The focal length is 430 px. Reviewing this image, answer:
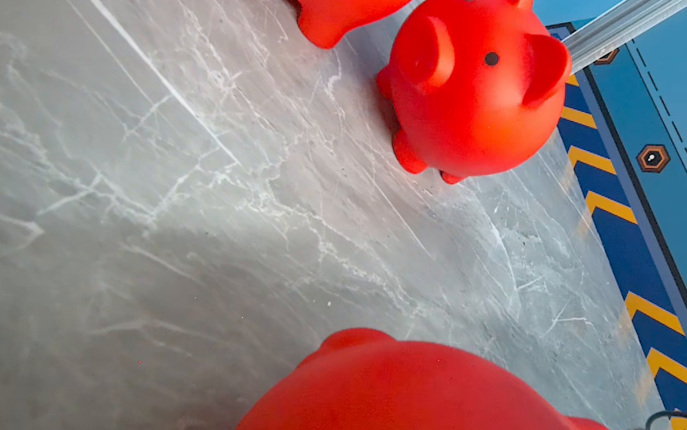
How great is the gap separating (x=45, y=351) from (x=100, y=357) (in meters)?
0.012

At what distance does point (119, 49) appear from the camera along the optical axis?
162 millimetres

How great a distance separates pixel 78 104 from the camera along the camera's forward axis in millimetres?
146

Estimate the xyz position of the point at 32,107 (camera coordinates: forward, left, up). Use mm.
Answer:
(137, 85, 28)

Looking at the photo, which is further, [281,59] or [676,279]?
[676,279]

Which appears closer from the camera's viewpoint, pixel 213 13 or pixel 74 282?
pixel 74 282

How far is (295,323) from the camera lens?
0.559 ft

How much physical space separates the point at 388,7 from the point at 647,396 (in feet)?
1.760

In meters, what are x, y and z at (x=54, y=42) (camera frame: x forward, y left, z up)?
(0.148, 0.086, 0.050)

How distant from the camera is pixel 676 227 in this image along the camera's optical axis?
1.946 ft

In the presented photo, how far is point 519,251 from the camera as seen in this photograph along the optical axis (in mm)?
358

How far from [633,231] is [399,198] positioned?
574 mm

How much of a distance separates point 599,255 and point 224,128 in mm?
560

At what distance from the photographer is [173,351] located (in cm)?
13.8

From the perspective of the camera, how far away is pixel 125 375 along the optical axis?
0.127 m

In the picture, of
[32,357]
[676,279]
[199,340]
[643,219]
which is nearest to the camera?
[32,357]

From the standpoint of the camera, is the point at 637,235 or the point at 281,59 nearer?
the point at 281,59

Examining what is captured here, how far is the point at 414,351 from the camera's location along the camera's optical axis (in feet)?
0.321

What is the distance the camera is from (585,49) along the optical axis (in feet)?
2.251

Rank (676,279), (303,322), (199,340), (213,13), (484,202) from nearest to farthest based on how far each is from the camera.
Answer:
(199,340) → (303,322) → (213,13) → (484,202) → (676,279)

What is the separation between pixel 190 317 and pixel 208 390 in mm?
22

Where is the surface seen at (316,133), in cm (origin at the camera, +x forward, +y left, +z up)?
(22.1, 1.2, 3.8)

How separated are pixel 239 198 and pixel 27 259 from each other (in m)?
0.067
